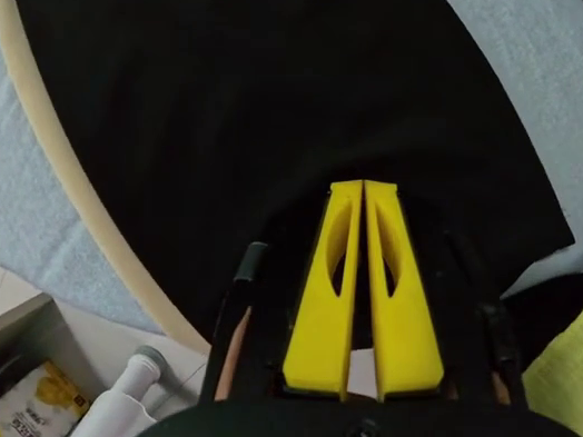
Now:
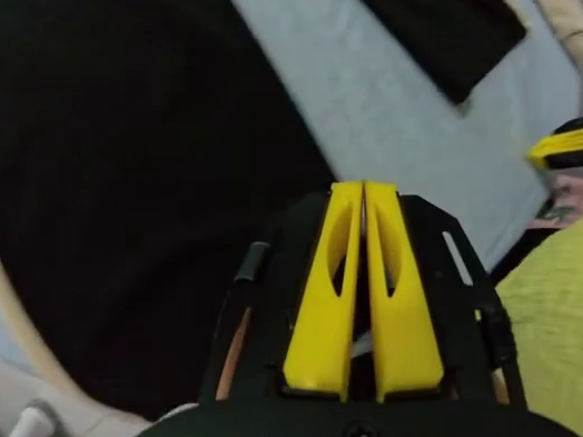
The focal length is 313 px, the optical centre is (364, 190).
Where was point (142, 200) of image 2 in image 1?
[282, 120]
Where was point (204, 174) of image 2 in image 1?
[354, 85]
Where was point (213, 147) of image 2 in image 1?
[361, 55]
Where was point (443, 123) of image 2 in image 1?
out of view
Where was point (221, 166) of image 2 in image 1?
[374, 76]
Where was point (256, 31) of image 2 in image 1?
out of view
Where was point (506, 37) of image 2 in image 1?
out of view
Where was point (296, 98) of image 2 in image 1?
[445, 1]
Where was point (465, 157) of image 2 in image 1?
out of view
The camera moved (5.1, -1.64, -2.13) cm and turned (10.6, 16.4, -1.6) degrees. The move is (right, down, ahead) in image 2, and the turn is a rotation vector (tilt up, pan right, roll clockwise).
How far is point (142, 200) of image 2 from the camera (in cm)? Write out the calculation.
Match in image 1: (282, 120)
Lens distortion: too large to triangulate
Depth ≈ 16.6 cm
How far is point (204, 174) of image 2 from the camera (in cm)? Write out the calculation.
Match in image 1: (354, 85)
Lens distortion: too large to triangulate
Depth ≈ 18.5 cm
